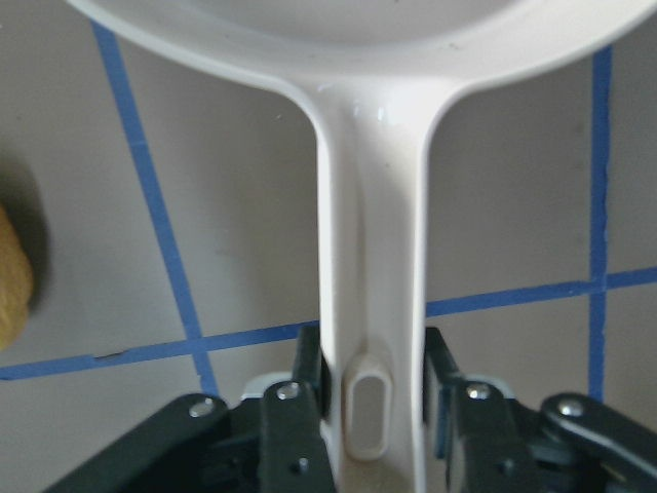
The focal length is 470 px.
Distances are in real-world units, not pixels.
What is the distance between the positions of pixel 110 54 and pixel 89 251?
0.322 feet

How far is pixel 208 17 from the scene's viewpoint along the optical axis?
0.531 ft

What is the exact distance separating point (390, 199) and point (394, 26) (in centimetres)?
6.6

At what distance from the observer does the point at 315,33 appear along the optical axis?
0.542 feet

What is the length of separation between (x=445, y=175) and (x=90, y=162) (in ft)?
0.592

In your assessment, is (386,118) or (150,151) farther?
(150,151)

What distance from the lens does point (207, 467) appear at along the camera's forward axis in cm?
10.0

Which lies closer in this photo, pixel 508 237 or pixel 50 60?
pixel 50 60

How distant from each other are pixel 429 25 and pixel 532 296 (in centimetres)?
17.0

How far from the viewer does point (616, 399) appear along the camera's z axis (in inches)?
11.34

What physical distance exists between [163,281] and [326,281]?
14.3 centimetres

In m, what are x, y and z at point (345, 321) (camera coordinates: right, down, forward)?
(0.004, 0.023, 0.144)

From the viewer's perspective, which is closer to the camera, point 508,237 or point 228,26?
point 228,26

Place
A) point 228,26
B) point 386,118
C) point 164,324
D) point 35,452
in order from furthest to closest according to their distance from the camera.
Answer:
point 35,452 > point 164,324 > point 228,26 > point 386,118

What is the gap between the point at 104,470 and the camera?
8.4 cm

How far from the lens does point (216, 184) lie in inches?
9.39

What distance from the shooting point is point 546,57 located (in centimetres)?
14.4

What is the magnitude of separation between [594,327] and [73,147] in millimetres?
299

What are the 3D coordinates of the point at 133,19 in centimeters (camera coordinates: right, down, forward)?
(-5.7, -6.5, 13.5)

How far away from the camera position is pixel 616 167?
25.6 centimetres

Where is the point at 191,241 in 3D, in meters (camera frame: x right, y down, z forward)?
(-0.074, -0.002, 0.247)

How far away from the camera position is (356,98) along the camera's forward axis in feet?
0.460

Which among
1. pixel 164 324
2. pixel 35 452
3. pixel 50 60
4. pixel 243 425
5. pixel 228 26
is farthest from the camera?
pixel 35 452
